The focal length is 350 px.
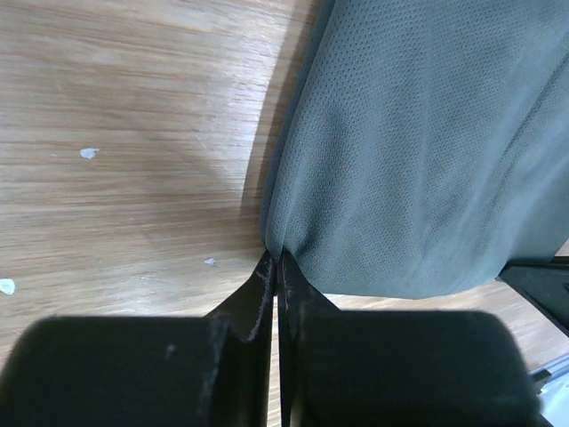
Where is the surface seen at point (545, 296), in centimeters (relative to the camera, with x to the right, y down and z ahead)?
(17.4, 5.4, 23.1)

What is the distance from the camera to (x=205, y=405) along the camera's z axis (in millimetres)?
29

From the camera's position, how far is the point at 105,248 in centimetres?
11.6

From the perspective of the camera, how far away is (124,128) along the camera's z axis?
0.100 m

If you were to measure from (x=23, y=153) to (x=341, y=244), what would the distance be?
4.53 inches

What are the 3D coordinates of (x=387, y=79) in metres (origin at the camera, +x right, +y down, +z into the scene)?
(0.036, -0.048, 0.122)

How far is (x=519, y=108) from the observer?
0.160 meters

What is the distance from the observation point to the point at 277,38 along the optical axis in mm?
106

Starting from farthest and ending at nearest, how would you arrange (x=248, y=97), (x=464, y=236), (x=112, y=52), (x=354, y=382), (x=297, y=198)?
(x=464, y=236) > (x=297, y=198) > (x=248, y=97) > (x=112, y=52) > (x=354, y=382)

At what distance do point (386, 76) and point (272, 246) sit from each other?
2.96 inches

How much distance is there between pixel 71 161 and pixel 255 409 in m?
0.083

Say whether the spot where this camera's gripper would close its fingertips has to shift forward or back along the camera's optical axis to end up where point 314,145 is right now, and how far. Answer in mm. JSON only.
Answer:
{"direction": "back", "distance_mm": 25}

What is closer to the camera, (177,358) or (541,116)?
(177,358)

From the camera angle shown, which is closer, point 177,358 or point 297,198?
point 177,358

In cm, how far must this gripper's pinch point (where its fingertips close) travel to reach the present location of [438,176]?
8.2

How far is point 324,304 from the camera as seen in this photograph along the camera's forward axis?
8.8 cm

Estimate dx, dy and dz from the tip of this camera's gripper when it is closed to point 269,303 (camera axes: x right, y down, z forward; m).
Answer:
(-0.001, 0.004, -0.060)

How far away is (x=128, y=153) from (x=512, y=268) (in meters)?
0.248

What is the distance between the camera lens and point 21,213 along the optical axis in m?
0.100

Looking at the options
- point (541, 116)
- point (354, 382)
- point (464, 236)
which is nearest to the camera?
point (354, 382)

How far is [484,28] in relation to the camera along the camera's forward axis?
0.422ft

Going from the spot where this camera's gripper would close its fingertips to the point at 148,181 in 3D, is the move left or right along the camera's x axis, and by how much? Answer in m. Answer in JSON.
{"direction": "left", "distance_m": 0.040}

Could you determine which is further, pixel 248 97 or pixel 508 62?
pixel 508 62

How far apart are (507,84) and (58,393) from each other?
0.585ft

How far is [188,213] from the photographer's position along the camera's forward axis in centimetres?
12.3

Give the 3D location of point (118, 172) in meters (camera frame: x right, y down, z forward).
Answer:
(-0.051, -0.013, 0.106)

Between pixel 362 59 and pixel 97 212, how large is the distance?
98mm
